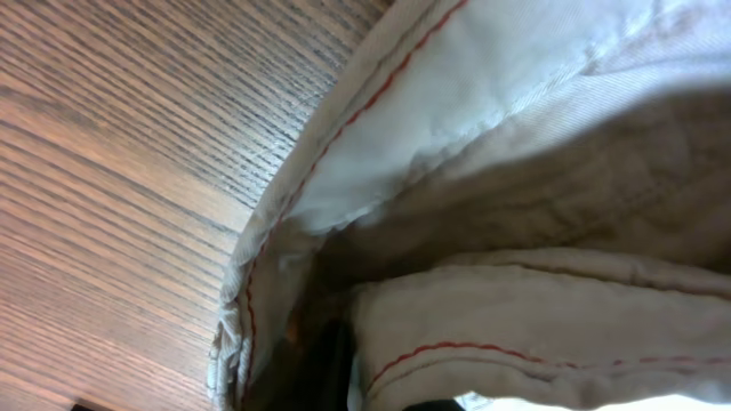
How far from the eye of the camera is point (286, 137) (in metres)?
0.106

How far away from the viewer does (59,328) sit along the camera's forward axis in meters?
0.178

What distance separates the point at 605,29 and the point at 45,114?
0.155 metres

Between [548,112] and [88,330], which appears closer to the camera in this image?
[548,112]

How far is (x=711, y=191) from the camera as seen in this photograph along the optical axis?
4.00 inches

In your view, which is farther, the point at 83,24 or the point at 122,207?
the point at 122,207

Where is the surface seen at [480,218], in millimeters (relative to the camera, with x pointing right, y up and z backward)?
(34, -4, -111)

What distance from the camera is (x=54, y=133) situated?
11.5 cm

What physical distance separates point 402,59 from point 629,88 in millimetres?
57

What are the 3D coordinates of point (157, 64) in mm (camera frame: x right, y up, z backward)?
(-56, 38, -99)

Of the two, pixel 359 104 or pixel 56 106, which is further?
pixel 56 106

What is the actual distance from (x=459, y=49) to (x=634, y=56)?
42 millimetres

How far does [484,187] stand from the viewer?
0.106 m

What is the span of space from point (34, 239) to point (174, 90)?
0.323 feet

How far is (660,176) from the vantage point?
0.101m

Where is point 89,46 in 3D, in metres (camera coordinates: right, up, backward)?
(-0.074, 0.043, -0.098)

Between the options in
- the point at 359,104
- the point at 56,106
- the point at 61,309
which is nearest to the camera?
the point at 359,104

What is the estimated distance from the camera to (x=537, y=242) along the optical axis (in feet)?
0.371

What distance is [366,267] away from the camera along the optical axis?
0.387 ft

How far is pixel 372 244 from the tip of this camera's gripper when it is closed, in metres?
0.030

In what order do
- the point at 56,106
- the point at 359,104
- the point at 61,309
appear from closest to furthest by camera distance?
the point at 359,104 < the point at 56,106 < the point at 61,309

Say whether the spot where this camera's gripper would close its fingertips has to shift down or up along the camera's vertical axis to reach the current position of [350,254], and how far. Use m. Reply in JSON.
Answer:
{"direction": "up", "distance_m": 0.019}

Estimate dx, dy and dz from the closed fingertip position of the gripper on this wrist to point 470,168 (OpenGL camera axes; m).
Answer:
(0.030, 0.044, -0.008)

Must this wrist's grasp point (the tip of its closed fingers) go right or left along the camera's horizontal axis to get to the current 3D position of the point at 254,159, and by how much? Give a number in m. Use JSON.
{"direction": "left", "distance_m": 0.033}

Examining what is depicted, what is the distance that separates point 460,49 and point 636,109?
0.160 ft

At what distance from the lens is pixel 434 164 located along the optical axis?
0.102 m

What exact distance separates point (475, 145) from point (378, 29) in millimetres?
39
